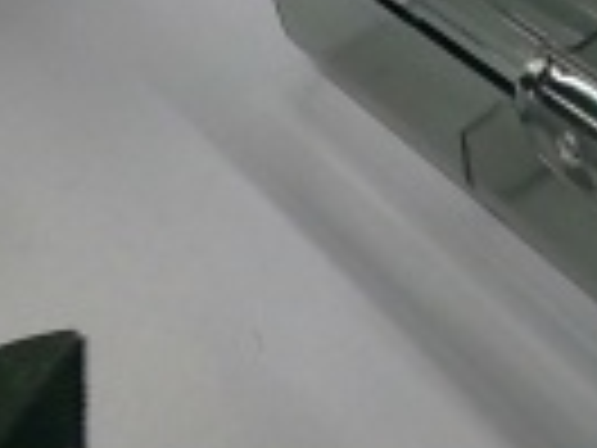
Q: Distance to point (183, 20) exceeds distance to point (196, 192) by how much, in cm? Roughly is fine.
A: 4 cm
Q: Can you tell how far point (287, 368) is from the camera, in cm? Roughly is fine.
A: 18 cm
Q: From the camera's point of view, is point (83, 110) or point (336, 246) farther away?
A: Point (83, 110)
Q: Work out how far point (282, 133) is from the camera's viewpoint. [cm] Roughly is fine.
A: 22 cm
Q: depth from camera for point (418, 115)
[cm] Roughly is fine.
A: 19 cm
